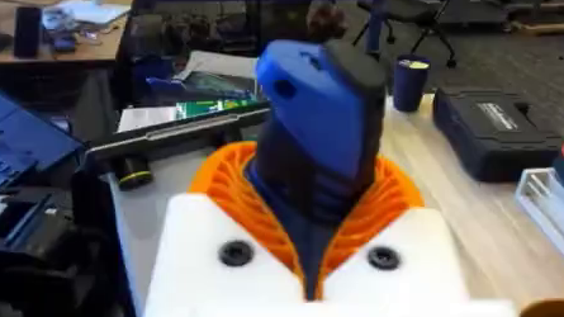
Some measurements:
1. When you look at this photo, can you tell me which of the two, the spot at x=527, y=70 or the spot at x=472, y=156, is positioned farther away from the camera that took it? Reply in plain English.
The spot at x=527, y=70 is more distant.
2. What depth does the camera see the spot at x=558, y=77 at, in feet? Roughly is fine. Reply in plain English.
Close to 11 ft.
3. From this vantage point, how far off is the spot at x=379, y=0, in feet? Roughly is fine. Reply in plain English.
The spot at x=379, y=0 sits about 7 ft away.
4. The spot at x=66, y=145 from the spot at x=527, y=70, distance, in feet? Roughly is fine. Reply in plain English.
Roughly 12 ft.
5. I'm trying to figure out if the spot at x=5, y=102 or the spot at x=28, y=10 is closer to the camera. Which? Reply in plain English.
The closer one is the spot at x=5, y=102.
6. Not the pixel distance, the real one: how far is the spot at x=28, y=10 from the spot at x=472, y=156, in feet? Roughly is fine. Reply in plain English.
Around 4 ft, point to point.
7. What distance separates the spot at x=558, y=77 from the spot at x=5, y=102, in feet? Roughly is fine. Reply in plain English.
It's about 12 ft.
